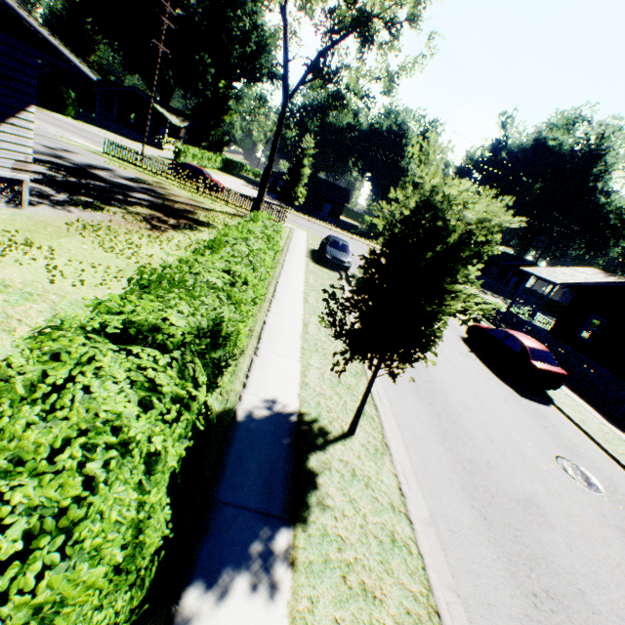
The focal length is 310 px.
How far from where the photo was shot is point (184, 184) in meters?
25.5

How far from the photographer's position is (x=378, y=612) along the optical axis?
3602 millimetres

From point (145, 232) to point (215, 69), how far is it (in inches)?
2267

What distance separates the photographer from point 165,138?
4706 centimetres

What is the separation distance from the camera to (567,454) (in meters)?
9.20

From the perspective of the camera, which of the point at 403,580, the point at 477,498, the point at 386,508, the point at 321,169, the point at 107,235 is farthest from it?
the point at 321,169

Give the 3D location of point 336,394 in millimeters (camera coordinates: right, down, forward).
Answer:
(554, 1889, 7238)

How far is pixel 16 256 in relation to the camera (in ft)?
24.4

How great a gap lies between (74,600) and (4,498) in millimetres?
705

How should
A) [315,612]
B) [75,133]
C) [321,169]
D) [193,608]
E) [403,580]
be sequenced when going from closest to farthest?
[193,608] → [315,612] → [403,580] → [75,133] → [321,169]

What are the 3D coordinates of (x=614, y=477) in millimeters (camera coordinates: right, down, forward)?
(8795, 4788, 9094)

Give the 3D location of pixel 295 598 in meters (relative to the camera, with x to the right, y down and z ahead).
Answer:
(-0.19, 3.13, 3.42)

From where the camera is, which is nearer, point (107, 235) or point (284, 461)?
point (284, 461)

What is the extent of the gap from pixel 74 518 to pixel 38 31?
1188cm

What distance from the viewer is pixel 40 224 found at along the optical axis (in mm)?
9484

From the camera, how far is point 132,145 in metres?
39.5

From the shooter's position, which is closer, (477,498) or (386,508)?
(386,508)

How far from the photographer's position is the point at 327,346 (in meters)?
9.30

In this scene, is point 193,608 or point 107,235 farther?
point 107,235

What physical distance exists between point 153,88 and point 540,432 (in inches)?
1319

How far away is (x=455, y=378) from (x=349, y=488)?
766 cm

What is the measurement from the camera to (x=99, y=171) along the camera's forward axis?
18953mm

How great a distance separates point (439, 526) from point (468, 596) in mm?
932
